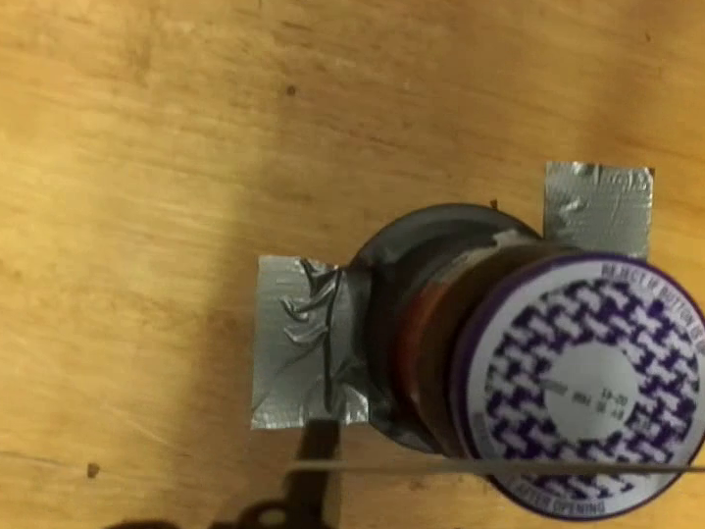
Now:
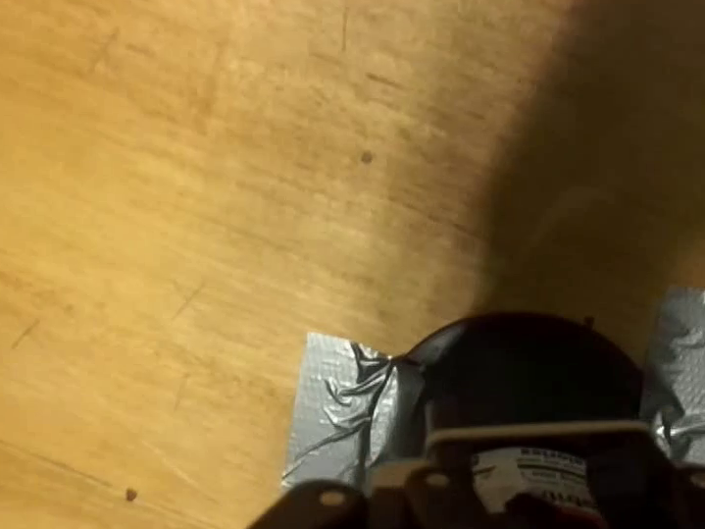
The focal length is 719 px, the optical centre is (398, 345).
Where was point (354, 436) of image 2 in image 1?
[315, 350]
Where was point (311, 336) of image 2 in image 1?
[262, 259]
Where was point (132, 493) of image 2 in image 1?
[94, 467]
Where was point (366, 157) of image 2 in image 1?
[290, 91]
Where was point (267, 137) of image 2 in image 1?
[202, 83]
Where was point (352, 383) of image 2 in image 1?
[306, 298]
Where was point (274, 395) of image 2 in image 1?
[234, 326]
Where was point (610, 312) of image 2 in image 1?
[508, 194]
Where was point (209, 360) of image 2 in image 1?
[167, 302]
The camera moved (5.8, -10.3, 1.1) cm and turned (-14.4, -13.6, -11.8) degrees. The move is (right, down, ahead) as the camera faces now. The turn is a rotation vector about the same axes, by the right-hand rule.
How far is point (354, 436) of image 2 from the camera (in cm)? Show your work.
Same point in image 1: (315, 350)
Lens distortion: small
Corrected for the turn = (315, 350) rotated by (14.4, 13.6, 11.8) degrees = (506, 166)
Disparity in y = 166 - 436 = -270 px
Pixels from centre = 166 - 345 = -179 px
Depth = (focal length · move down - pixels from centre · move ahead) / disparity = (719 · (-10.3) - (-179) · 1.1) / (-270) = (-7405.7 - (-196.9)) / (-270) = -7208.8 / (-270) = 26.7 cm
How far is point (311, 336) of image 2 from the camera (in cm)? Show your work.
Same point in image 1: (262, 259)
Lens distortion: small
Corrected for the turn = (262, 259) rotated by (14.4, 13.6, 11.8) degrees = (472, 59)
Disparity in y = 59 - 336 = -277 px
Pixels from centre = 59 - 345 = -286 px
Depth = (focal length · move down - pixels from centre · move ahead) / disparity = (719 · (-10.3) - (-286) · 1.1) / (-277) = (-7405.7 - (-314.6)) / (-277) = -7091.1 / (-277) = 25.6 cm
